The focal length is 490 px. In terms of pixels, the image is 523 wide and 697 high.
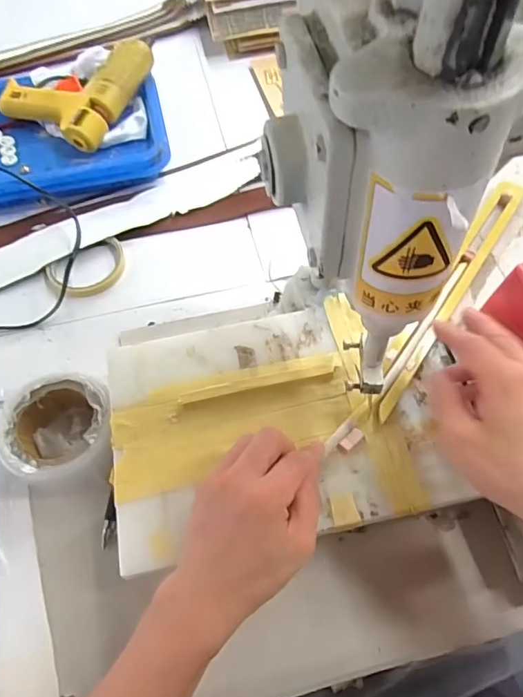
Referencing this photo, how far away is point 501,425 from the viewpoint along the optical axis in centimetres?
28.6

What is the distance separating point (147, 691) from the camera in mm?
287

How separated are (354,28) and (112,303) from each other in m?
0.40

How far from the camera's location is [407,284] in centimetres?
25.6

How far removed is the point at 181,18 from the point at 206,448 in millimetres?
716

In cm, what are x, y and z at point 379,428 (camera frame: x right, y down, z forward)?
(9.6, 6.6, 39.4)

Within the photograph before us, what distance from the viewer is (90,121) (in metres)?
0.63

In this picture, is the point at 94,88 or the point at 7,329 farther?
the point at 94,88

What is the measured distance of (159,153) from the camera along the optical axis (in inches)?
24.70

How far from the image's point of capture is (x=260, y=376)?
1.398 ft

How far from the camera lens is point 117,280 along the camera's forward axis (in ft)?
1.87

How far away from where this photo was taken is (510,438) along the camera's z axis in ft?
0.92

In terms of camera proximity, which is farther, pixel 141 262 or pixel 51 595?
pixel 141 262

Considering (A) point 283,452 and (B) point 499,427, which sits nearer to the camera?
(B) point 499,427

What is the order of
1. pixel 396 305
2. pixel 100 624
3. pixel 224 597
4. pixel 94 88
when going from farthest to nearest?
pixel 94 88 > pixel 100 624 > pixel 224 597 > pixel 396 305

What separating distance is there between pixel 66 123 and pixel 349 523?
1.897ft

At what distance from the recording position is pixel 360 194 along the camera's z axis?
226mm

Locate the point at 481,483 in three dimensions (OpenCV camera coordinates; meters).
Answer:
(0.138, 0.085, 0.299)

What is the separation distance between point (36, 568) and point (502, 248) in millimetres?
521

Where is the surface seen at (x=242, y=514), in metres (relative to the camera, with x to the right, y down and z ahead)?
(-0.011, 0.104, 0.301)

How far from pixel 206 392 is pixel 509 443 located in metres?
0.24

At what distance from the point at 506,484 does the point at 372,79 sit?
0.23 meters

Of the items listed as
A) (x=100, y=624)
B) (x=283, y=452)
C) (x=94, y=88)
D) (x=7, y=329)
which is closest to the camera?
(x=283, y=452)
